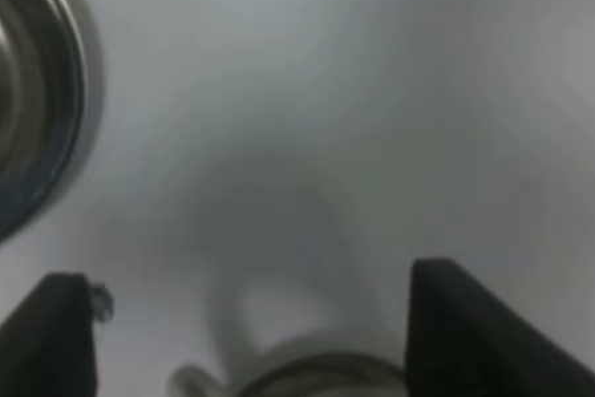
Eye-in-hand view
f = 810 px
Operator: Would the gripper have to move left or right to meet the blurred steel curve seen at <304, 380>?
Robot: right
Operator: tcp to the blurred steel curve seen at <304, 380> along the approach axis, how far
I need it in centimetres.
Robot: 8.1
